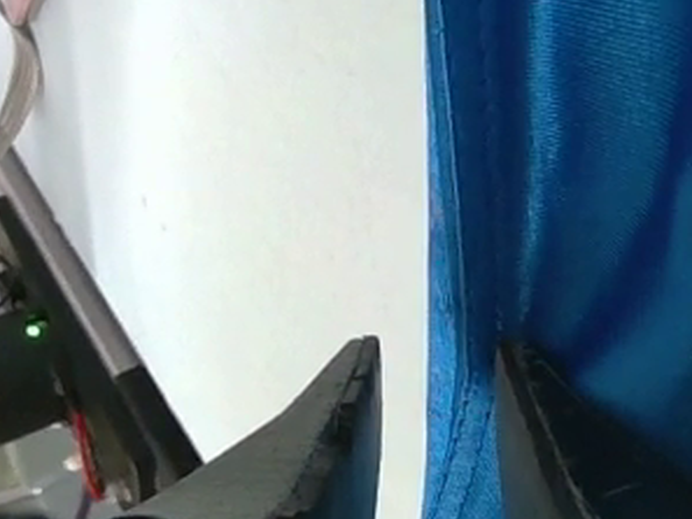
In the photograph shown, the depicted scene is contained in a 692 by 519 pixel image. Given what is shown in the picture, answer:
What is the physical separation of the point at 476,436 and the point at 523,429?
4.2cm

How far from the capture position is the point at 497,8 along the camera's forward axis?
0.384 feet

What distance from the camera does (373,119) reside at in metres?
0.17

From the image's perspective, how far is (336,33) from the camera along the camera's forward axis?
0.563 ft

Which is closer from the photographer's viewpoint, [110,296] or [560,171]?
[560,171]

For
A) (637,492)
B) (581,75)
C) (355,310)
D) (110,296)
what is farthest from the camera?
(110,296)

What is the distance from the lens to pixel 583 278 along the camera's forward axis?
4.81 inches

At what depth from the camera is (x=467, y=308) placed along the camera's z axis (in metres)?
0.14

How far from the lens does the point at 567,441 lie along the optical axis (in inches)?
3.83

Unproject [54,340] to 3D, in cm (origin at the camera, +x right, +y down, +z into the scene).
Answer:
(-14.2, 4.0, 46.5)

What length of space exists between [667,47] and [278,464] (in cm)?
6.2

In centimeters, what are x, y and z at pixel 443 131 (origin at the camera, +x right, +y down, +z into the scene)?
(1.4, -1.8, 12.7)

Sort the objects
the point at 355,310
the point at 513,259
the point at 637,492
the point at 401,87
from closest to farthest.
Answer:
the point at 637,492
the point at 513,259
the point at 401,87
the point at 355,310

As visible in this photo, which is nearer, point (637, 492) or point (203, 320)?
point (637, 492)

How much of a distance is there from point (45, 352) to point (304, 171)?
11.98 inches

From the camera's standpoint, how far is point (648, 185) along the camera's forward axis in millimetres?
108

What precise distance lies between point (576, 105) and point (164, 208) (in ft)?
0.67

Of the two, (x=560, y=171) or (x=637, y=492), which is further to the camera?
(x=560, y=171)

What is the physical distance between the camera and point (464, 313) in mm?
138

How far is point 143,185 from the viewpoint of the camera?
30.7cm

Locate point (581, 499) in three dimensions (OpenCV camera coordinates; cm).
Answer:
(2.1, 2.2, 8.1)

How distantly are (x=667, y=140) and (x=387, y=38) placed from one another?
6.6 centimetres
